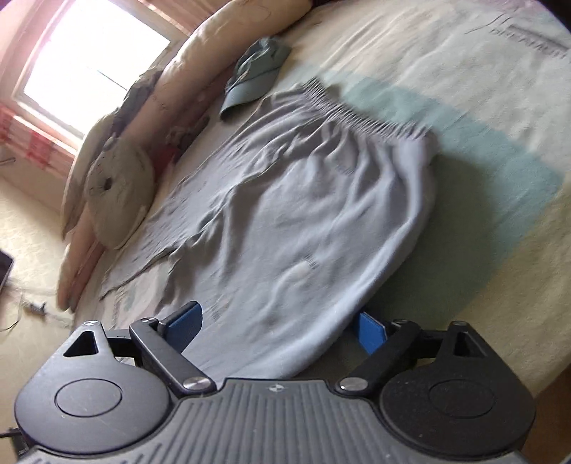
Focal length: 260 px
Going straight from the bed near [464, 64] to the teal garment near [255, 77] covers 436 mm.
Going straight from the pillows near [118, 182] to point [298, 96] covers 619 mm.
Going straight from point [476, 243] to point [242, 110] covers 495 mm.
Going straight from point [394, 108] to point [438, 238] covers 133 mm.
